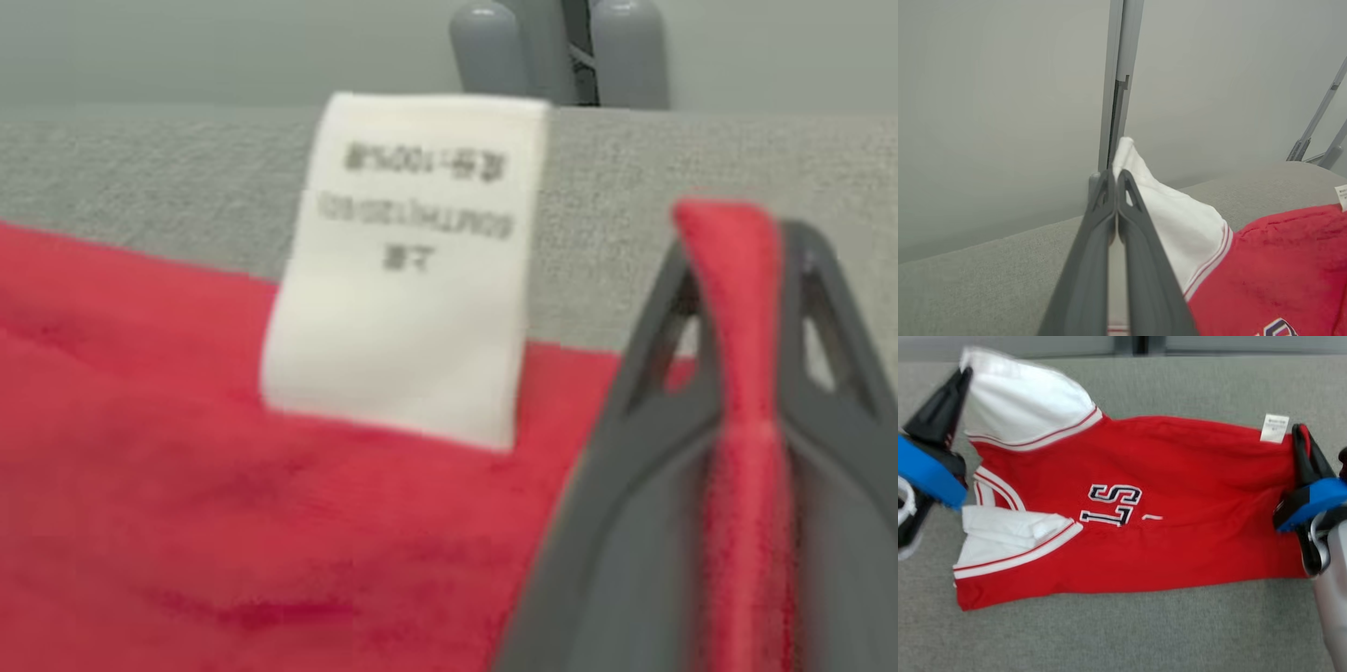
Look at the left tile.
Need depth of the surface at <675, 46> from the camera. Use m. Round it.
0.56 meters.
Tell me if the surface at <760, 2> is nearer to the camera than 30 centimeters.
No
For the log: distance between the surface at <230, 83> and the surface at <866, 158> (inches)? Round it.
About 19 inches.
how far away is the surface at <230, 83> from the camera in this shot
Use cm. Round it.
Roughly 66 centimeters.
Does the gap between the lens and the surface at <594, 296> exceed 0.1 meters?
Yes
